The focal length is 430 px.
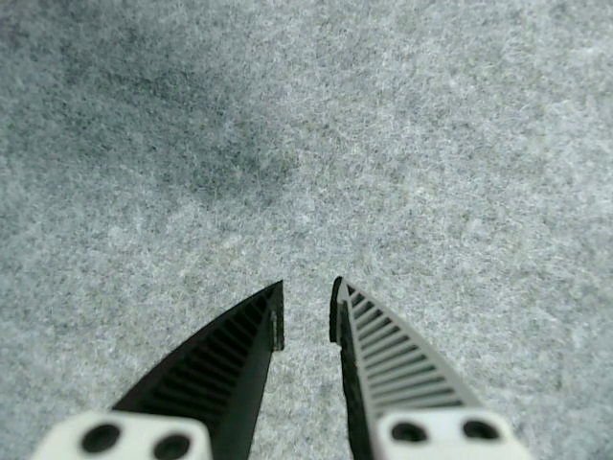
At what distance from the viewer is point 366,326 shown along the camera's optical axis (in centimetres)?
10.6

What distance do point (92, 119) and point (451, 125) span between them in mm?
125

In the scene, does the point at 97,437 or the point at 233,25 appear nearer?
the point at 97,437

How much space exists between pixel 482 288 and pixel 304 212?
0.236 feet

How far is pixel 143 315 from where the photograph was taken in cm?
15.9

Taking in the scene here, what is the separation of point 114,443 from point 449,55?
0.487 feet

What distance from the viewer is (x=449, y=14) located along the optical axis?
0.150 metres

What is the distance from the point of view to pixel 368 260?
0.521ft

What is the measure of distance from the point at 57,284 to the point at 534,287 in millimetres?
174

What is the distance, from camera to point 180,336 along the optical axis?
16.0 centimetres

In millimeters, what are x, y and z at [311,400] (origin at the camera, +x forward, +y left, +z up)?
(166, -5, -66)

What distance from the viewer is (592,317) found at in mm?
166

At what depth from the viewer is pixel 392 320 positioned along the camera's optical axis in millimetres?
108

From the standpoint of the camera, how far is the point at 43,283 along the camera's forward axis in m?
0.156

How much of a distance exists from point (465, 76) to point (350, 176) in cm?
5.3

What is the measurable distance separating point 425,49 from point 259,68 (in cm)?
5.8

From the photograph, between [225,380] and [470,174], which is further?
[470,174]

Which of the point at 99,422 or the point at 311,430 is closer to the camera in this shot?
the point at 99,422

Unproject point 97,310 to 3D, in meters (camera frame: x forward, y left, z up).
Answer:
(0.158, 0.073, -0.030)

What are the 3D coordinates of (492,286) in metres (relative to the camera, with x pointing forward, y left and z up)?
(0.162, -0.071, -0.022)

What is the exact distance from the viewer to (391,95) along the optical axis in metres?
0.152
